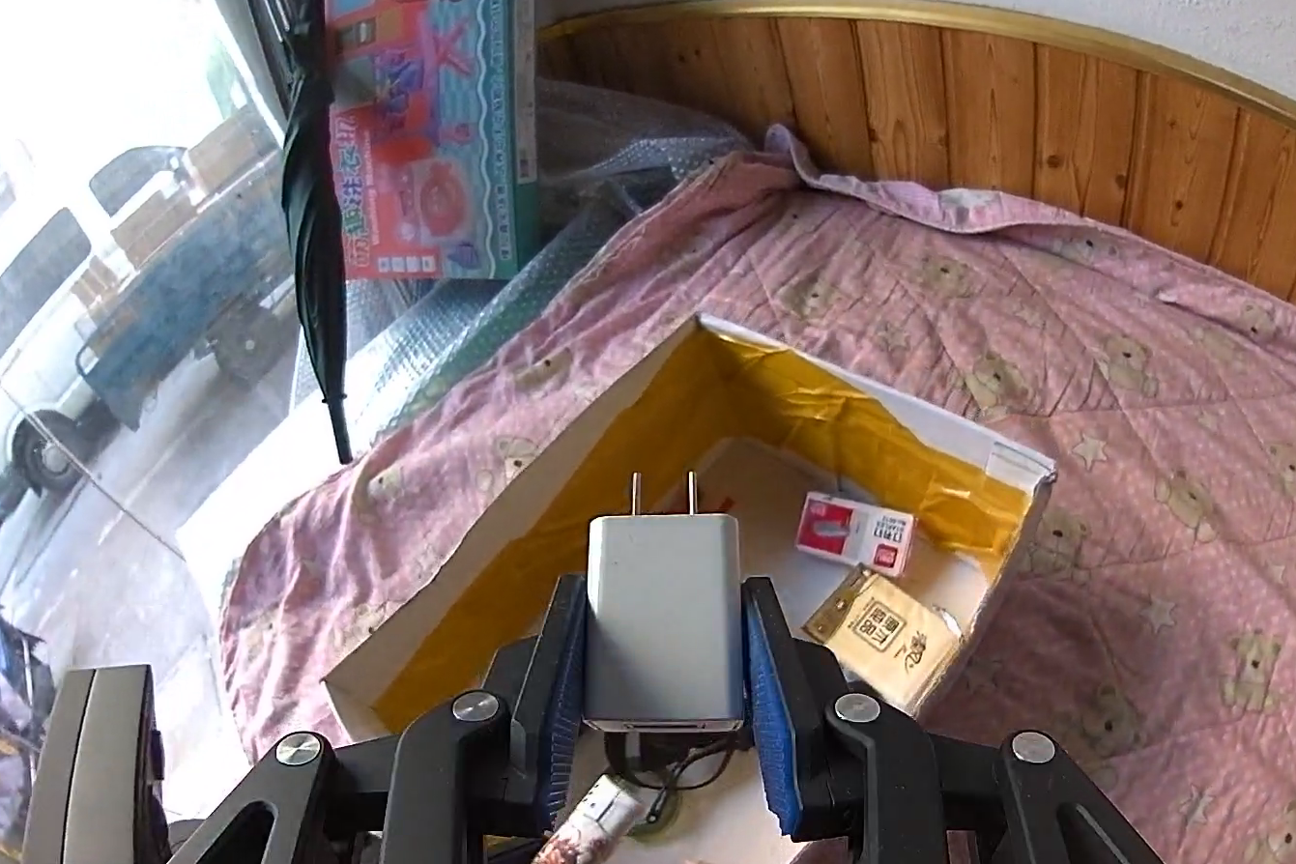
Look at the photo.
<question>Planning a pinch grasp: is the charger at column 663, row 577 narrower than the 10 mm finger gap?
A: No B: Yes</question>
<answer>A</answer>
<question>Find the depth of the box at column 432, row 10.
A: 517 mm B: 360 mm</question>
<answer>A</answer>
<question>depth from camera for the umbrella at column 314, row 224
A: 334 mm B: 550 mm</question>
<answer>B</answer>
